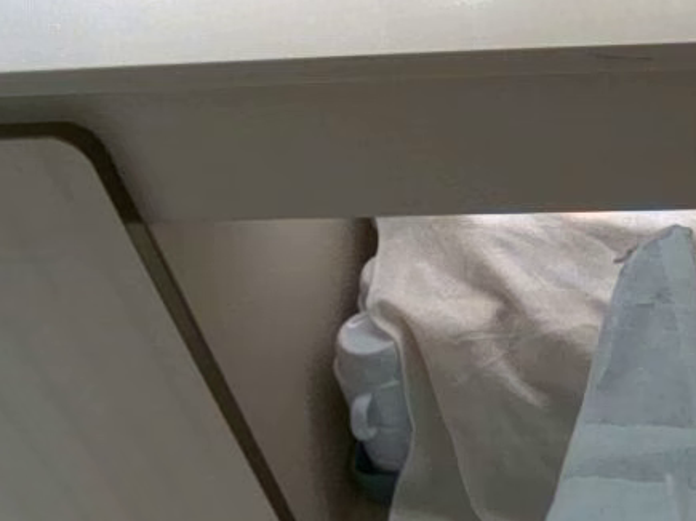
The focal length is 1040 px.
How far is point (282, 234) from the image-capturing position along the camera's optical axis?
0.791 m

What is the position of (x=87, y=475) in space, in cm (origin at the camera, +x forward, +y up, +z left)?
(81.1, -15.7, 18.0)

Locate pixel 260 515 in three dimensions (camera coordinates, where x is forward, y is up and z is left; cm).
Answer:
(79.5, -18.9, 6.0)

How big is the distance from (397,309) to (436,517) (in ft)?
0.580

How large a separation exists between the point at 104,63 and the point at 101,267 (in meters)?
0.136

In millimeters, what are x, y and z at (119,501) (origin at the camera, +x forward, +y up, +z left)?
(826, -180, 162)

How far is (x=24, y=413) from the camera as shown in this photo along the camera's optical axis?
2.542 feet

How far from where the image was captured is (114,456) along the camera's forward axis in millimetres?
786

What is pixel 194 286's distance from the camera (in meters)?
0.685

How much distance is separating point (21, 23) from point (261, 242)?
8.32 inches

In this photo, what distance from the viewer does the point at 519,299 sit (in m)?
0.810

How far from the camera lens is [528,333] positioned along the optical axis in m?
0.803

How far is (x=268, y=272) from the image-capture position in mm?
768

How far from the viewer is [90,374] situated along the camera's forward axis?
72.7 cm

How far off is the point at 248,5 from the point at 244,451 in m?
0.313

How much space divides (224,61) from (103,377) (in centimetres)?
27.1

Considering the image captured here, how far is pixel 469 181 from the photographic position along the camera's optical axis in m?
0.549

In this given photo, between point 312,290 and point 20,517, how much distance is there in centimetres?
28.6
